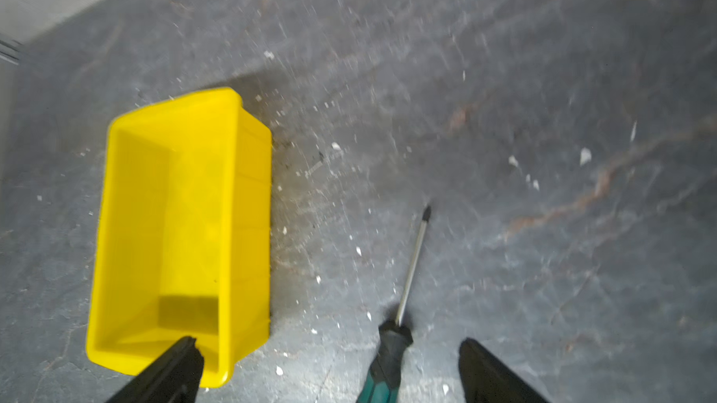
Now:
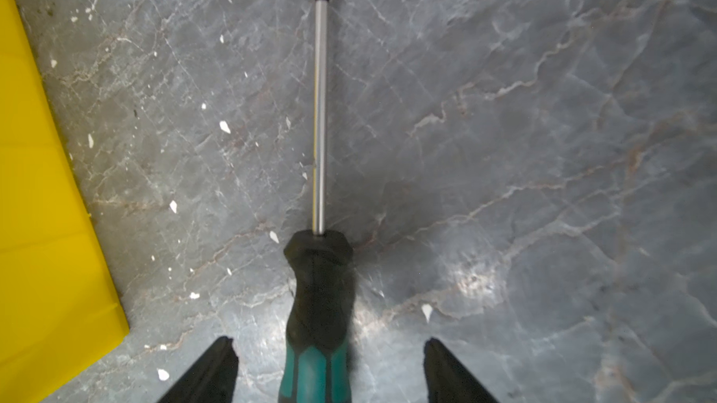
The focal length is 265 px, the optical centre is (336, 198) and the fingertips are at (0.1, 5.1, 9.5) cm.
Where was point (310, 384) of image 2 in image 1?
[378, 402]
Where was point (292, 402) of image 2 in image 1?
out of view
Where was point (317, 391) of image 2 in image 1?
out of view
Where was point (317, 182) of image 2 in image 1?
[404, 297]
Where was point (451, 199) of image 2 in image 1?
[470, 332]
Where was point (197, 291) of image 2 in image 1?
[316, 329]
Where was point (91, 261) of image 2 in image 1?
[266, 292]
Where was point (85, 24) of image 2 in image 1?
[303, 178]
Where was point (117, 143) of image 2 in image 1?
[298, 236]
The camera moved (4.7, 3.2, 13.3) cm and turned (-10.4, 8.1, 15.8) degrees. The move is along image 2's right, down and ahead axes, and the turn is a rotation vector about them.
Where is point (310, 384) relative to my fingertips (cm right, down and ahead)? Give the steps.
Match in image 1: (378, 402)
Lens distortion: small
Corrected for the turn = (378, 402) rotated by (10.4, -8.1, -15.8) degrees = (379, 320)
Shift in x = 379 − 310 = 69 px
Pixels from centre = 379 − 336 = 43 px
Depth = (focal length × move right − pixels from centre × move ahead) ÷ shift = (265 × 4.7 − 43 × 13.3) ÷ 69 = (1245.5 − 571.9) ÷ 69 = 673.6 ÷ 69 = 9.8 cm
Right of the camera ≈ -1.0 cm
Down from the camera ≈ 6.4 cm
From the fingertips = (right, down, depth) − fingertips = (-1.0, 6.4, 9.8) − (0.1, 5.1, 9.5) = (-1.1, 1.3, 0.3) cm
If I closed now, would that point be between the fingertips? maybe
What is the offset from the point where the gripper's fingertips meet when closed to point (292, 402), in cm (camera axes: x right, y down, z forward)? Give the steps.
Match in image 1: out of view, so can't triangulate
Estimated depth ≈ 10.8 cm
Right of the camera ≈ -1.8 cm
Down from the camera ≈ 7.8 cm
From the fingertips = (right, down, depth) − fingertips = (-1.8, 7.8, 10.8) − (0.1, 5.1, 9.5) = (-1.9, 2.7, 1.3) cm
If I closed now, would that point be between the fingertips? no
